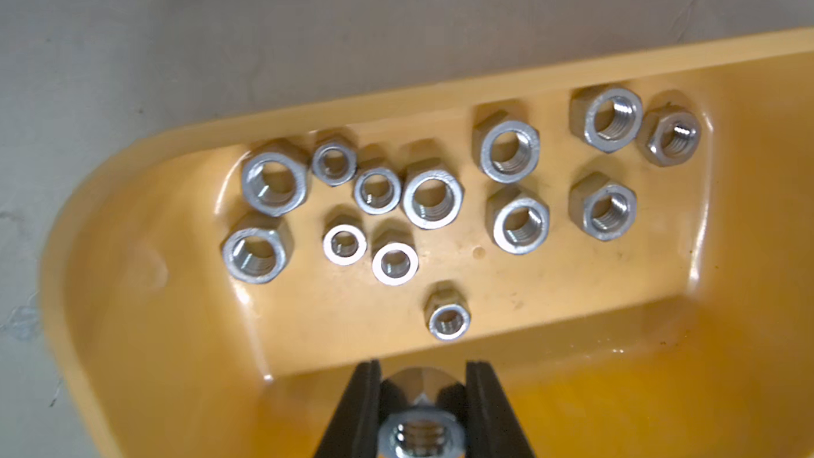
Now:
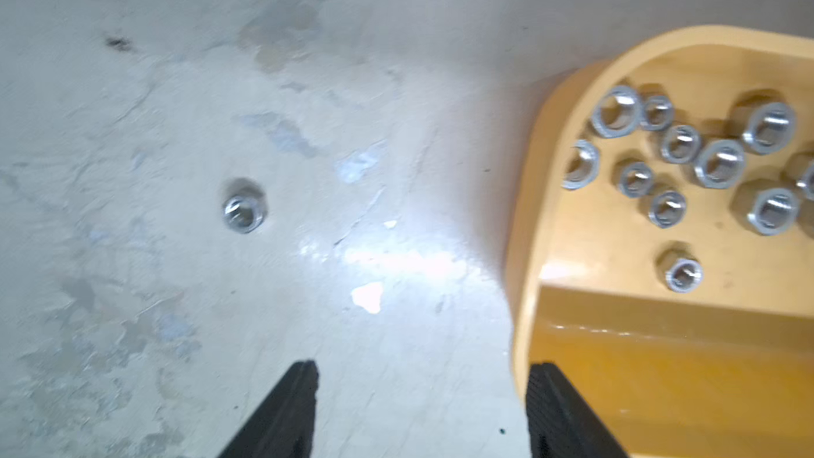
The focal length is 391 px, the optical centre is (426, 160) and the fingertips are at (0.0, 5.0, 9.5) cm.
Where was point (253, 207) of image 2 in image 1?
out of view
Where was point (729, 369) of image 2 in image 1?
[545, 393]
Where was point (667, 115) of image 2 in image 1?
[349, 162]
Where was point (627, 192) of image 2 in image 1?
[342, 258]
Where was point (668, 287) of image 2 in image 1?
[435, 336]
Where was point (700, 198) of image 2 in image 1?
[437, 234]
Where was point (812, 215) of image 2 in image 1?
[575, 212]
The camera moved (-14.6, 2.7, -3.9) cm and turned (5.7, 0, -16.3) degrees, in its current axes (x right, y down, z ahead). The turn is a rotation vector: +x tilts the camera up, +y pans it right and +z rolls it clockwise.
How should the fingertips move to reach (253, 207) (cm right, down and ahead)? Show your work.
In image 1: out of view, so can't triangulate
Estimated depth ~ 19.3 cm
Right of the camera = (x - centre x) * depth / focal length = (253 - 426) * 19.3 / 391 = -8.5 cm
Down from the camera = (y - centre y) * depth / focal length = (207 - 160) * 19.3 / 391 = 2.3 cm
Offset = (right, down, depth) - fingertips = (-8.5, 2.3, 19.3) - (0.0, 5.0, 9.5) = (-8.5, -2.7, 9.8) cm
Between the fingers? no
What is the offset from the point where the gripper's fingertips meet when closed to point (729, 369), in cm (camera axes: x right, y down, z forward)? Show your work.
In image 1: (545, 393)
Lens distortion: small
Without the rotation = (545, 393) rotated by (-5.7, 0, 16.3) degrees = (473, 475)
Parallax in x = 473 - 729 = -256 px
Pixels from centre = 473 - 426 = 47 px
Depth = (focal length * move right - pixels from centre * move ahead) / parallax = (391 * (-14.6) - 47 * (-3.9)) / (-256) = (-5708.6 - (-183.3)) / (-256) = -5525.3 / (-256) = 21.6 cm
Right of the camera ~ 16.9 cm
Down from the camera ~ 10.9 cm
Offset = (right, down, depth) - fingertips = (16.9, 10.9, 21.6) - (0.0, 5.0, 9.5) = (16.9, 5.9, 12.1) cm
Between the fingers? no
